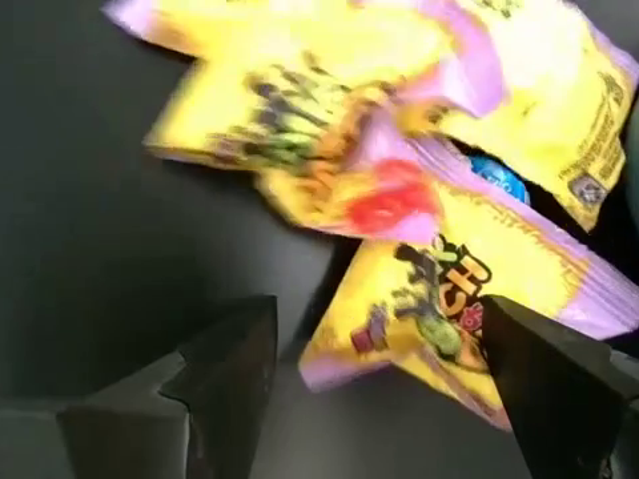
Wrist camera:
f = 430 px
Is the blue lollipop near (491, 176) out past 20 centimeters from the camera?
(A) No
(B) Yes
(A) No
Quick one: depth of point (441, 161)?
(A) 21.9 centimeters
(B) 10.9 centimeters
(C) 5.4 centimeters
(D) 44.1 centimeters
(B) 10.9 centimeters
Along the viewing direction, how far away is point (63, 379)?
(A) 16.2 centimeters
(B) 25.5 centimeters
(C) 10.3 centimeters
(C) 10.3 centimeters
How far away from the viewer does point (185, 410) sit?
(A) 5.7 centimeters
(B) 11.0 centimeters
(A) 5.7 centimeters
